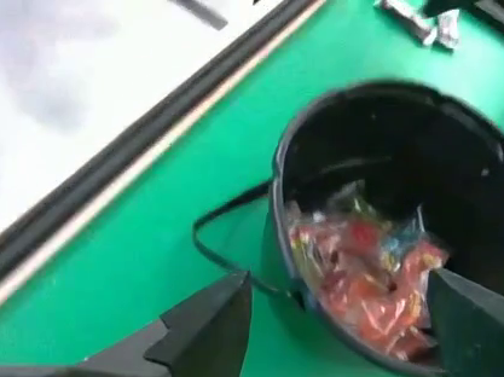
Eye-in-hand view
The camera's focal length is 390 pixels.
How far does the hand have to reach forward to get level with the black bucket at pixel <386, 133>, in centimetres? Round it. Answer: 19 cm in the pointing direction.
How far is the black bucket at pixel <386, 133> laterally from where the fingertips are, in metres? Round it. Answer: 0.04 m right or so.
